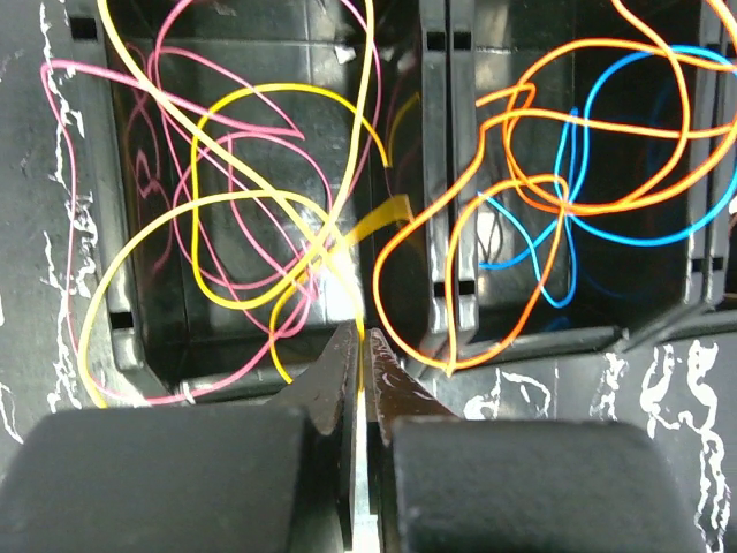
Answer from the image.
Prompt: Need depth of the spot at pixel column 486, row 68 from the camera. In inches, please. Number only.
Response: 9

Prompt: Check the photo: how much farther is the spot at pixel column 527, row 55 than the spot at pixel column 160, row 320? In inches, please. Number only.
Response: 3

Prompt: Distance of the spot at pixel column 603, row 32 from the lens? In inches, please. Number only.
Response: 9

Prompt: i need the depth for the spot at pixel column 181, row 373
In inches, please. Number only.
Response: 7

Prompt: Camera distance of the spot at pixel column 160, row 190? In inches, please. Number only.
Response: 7

